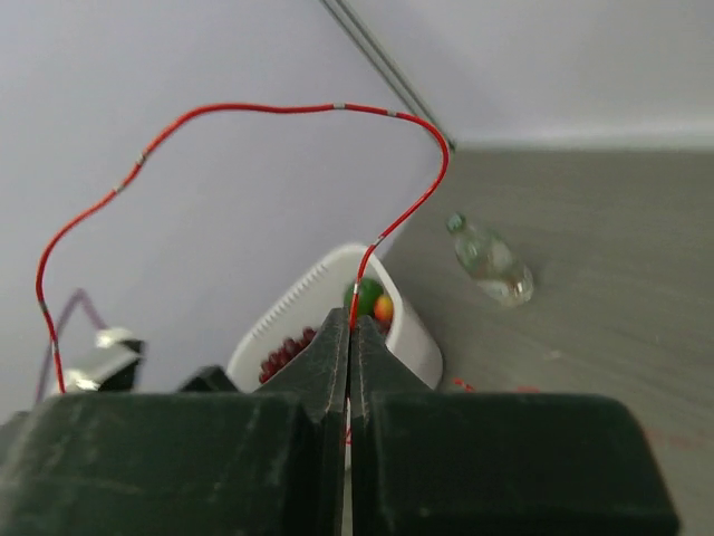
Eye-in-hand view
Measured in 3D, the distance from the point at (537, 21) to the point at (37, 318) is 0.85 m.
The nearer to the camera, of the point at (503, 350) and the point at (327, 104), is the point at (503, 350).
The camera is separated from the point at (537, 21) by 0.59 m.
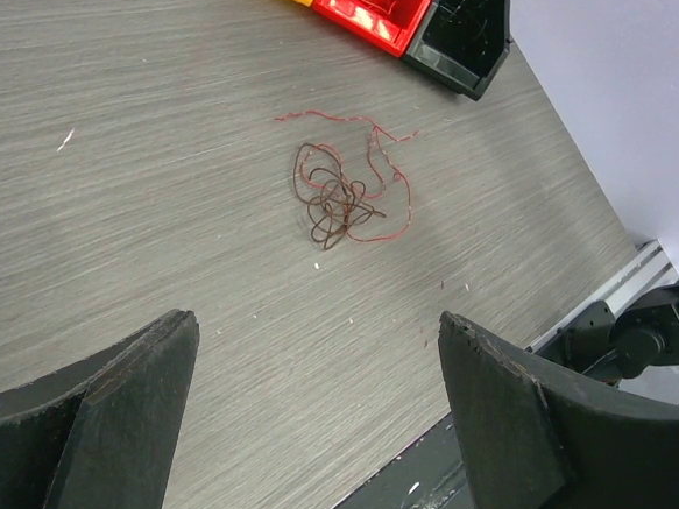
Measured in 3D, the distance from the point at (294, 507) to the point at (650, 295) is 0.41 m.
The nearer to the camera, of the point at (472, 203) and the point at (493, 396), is the point at (493, 396).
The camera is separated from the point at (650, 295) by 0.48 m.
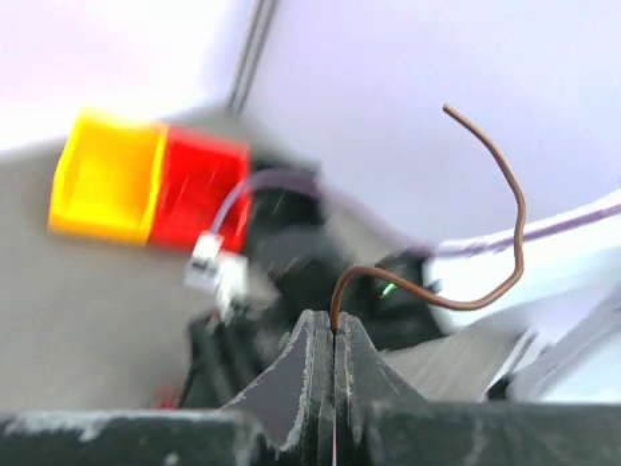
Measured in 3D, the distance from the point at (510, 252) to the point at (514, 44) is 0.46 m.
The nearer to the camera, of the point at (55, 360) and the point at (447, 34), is the point at (55, 360).
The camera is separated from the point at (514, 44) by 0.75 m.
